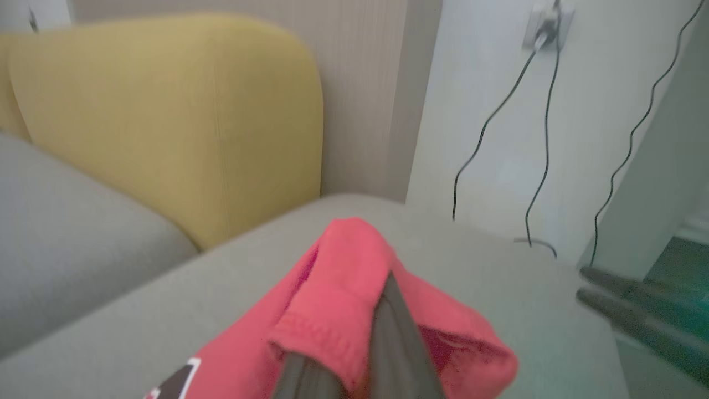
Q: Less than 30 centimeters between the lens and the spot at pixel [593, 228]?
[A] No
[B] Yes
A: A
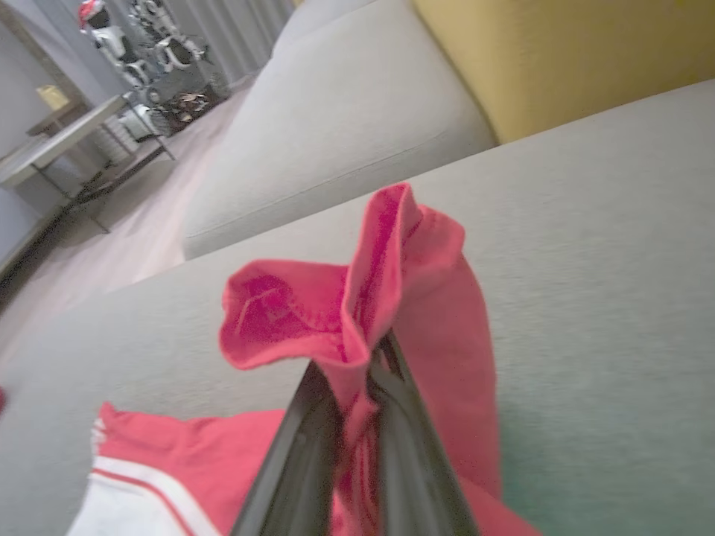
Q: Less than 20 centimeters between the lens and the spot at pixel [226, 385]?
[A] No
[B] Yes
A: A
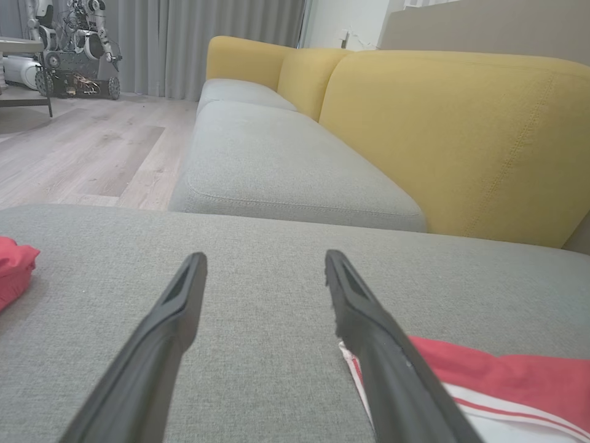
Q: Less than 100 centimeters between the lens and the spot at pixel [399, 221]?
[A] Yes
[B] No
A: A
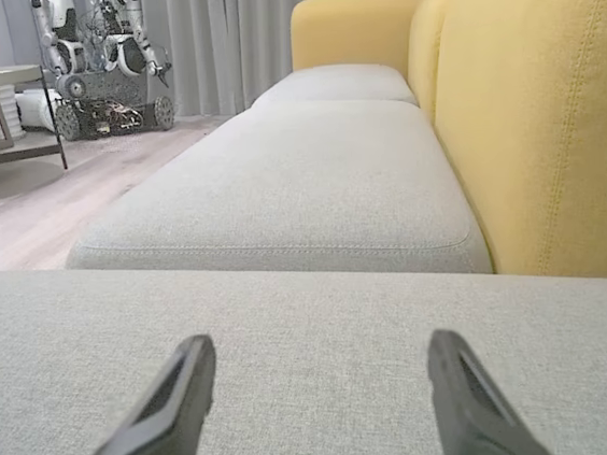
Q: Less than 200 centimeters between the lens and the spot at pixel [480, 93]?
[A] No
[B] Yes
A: B
